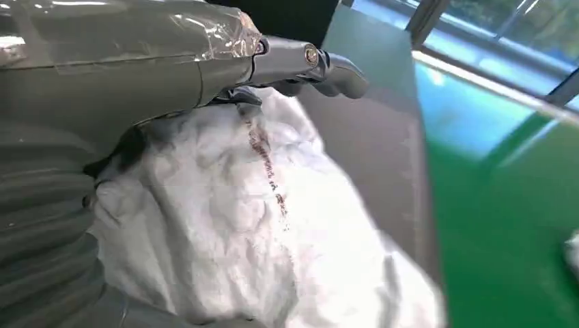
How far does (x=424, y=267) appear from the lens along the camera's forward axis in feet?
0.678

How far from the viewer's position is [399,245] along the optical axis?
215 mm

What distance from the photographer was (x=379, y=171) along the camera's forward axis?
10.75 inches

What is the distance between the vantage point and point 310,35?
322 mm

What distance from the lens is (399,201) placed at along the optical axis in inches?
9.89
